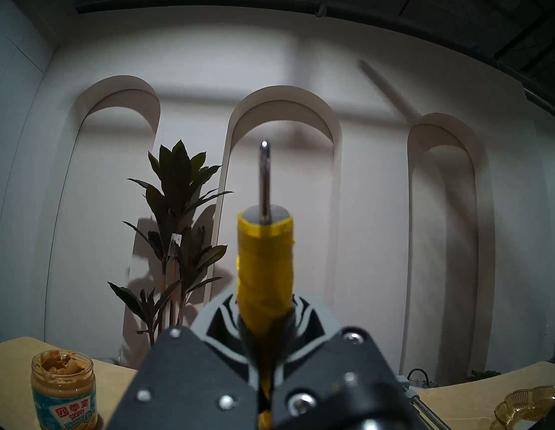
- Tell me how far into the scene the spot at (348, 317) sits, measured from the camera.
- 1.48 m
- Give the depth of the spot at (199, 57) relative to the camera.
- 1.71 m
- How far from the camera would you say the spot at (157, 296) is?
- 1.41 m
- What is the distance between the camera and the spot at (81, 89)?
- 1.60 m
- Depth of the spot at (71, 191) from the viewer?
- 1.65 m
